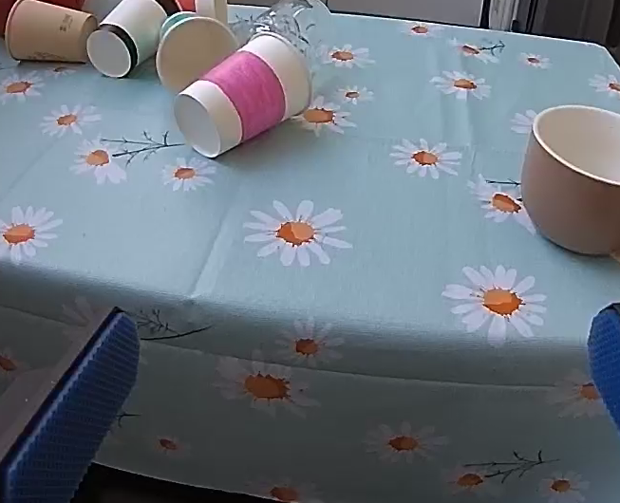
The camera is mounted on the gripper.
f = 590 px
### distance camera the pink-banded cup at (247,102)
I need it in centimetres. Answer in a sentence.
Measured from the camera, the pink-banded cup at (247,102) is 40.8 cm away.

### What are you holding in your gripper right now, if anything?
Nothing is being held; the gripper is open and empty.

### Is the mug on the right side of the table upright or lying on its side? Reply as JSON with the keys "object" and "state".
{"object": "mug", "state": "upright"}

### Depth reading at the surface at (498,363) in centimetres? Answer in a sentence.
The surface at (498,363) sits 30.8 cm from the camera.

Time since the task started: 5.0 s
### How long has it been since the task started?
5.0 s

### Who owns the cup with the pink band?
Can't tell from the photo.

